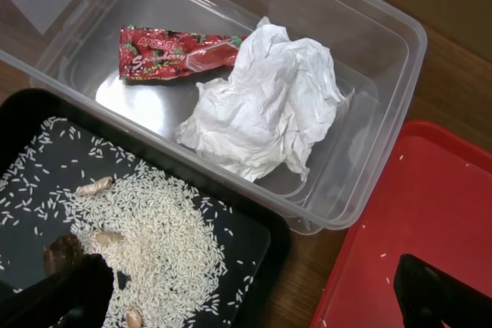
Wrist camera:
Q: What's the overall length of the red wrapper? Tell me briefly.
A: Approximately 11.2 centimetres.
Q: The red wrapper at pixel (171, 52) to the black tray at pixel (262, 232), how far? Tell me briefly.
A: About 20.4 centimetres apart.
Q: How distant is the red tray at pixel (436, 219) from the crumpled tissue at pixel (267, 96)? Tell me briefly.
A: Close to 22.4 centimetres.
